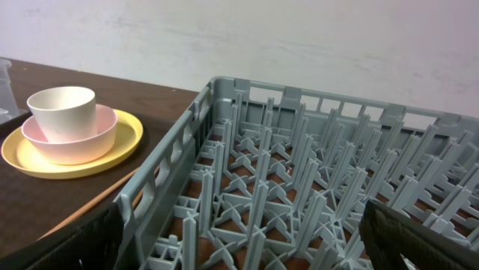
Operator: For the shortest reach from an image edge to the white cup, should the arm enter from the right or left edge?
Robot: left
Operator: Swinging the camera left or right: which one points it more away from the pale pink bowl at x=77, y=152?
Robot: right
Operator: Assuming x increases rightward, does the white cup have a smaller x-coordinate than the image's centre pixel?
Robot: yes
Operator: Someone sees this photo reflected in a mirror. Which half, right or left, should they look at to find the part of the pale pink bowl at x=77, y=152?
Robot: right
